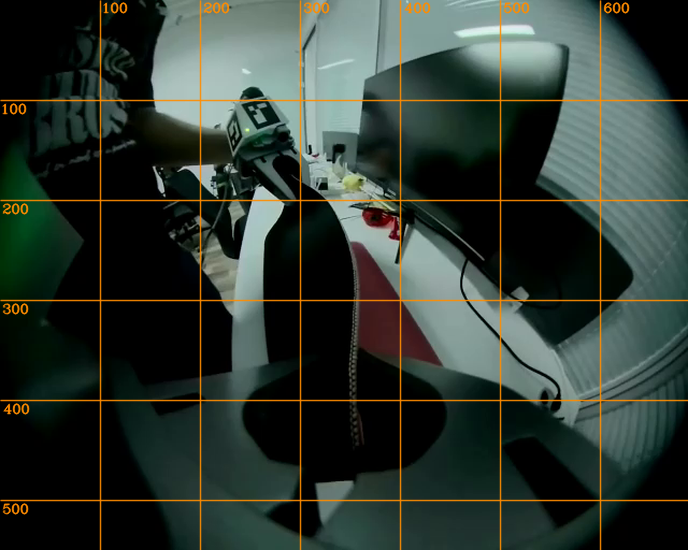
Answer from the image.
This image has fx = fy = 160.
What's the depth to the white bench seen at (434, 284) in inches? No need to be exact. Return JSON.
{"value_in": 14}
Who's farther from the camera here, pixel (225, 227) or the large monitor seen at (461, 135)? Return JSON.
{"value": "pixel (225, 227)"}
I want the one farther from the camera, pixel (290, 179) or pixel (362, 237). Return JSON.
{"value": "pixel (362, 237)"}
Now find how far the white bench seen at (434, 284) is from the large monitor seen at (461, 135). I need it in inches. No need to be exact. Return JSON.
{"value_in": 12}
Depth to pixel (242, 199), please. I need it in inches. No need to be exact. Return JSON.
{"value_in": 48}
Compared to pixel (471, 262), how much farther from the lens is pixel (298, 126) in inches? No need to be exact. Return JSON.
{"value_in": 61}
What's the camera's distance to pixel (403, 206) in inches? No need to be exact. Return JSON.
{"value_in": 22}
